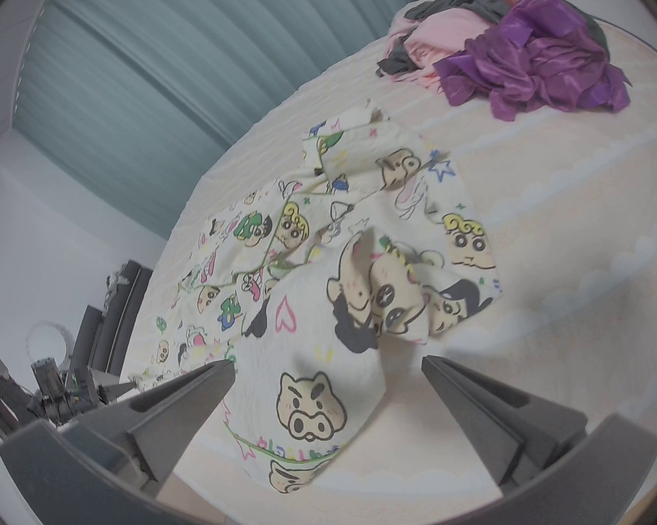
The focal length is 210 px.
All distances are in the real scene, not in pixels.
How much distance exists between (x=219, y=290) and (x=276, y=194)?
0.165m

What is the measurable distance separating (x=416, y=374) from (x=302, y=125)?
1.788 ft

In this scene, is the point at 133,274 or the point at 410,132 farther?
the point at 133,274

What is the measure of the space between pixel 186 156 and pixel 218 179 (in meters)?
1.069

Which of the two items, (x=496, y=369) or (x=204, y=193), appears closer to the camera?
(x=496, y=369)

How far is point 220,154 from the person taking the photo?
4.620 feet

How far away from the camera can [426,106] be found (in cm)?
22.4

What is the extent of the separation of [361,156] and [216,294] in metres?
0.268

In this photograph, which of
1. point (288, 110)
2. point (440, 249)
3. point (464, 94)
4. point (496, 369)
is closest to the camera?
point (496, 369)

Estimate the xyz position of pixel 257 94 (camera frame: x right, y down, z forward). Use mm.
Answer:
(-467, -1127, 1095)

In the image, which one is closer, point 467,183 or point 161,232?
point 467,183

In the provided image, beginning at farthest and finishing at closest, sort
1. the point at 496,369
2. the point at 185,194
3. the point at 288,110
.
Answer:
the point at 185,194 → the point at 288,110 → the point at 496,369

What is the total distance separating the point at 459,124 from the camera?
17.9cm

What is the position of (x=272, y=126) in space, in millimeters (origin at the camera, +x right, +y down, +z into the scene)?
(-209, -513, 676)

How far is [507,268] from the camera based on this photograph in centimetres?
10.6

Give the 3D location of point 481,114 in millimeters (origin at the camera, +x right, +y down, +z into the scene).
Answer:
(173, -164, 167)

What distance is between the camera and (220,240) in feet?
1.286

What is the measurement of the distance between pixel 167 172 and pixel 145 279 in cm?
117.5

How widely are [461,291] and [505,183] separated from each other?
0.324 feet

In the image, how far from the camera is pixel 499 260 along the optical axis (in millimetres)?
111

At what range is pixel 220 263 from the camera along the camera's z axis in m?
0.277

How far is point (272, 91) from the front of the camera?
1091mm

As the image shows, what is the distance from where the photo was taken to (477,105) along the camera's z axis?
17.6 cm
